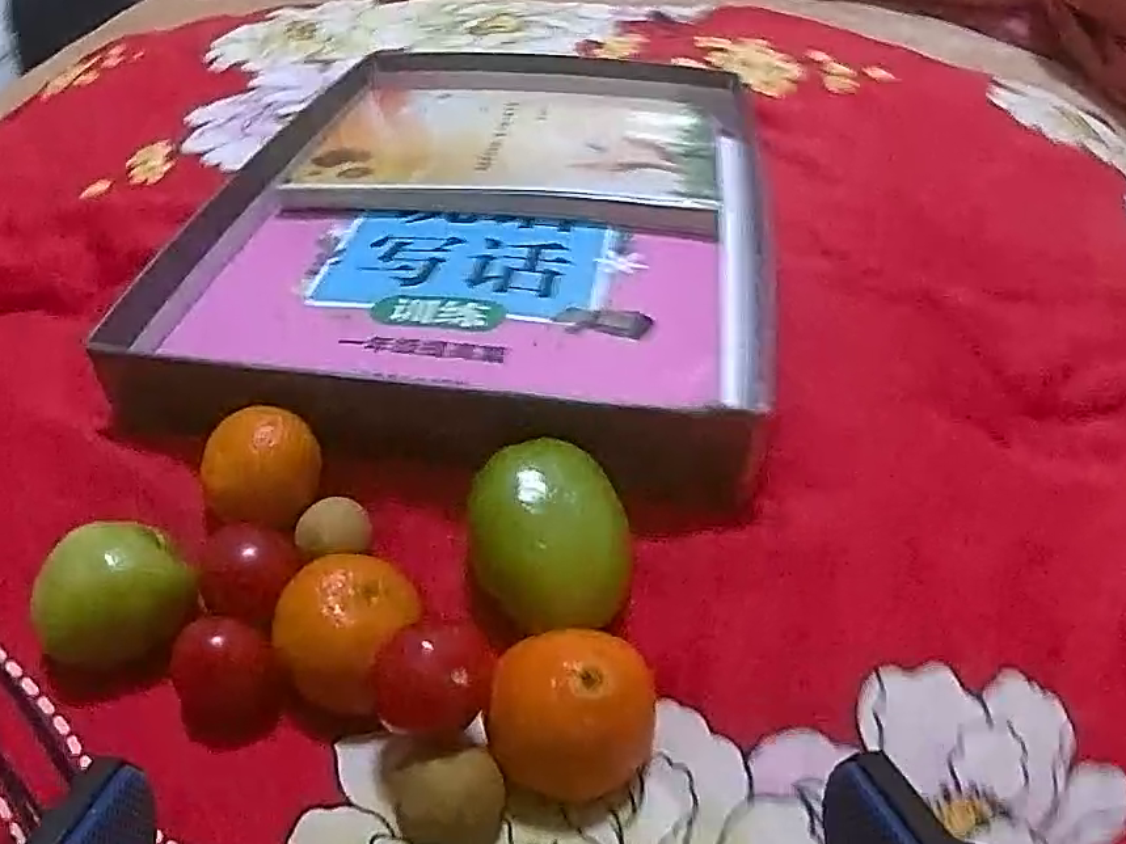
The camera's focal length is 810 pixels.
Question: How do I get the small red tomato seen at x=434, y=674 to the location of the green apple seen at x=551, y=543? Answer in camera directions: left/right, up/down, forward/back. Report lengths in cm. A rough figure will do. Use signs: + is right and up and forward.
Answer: (+3, +3, +3)

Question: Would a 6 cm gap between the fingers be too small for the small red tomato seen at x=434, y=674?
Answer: No.

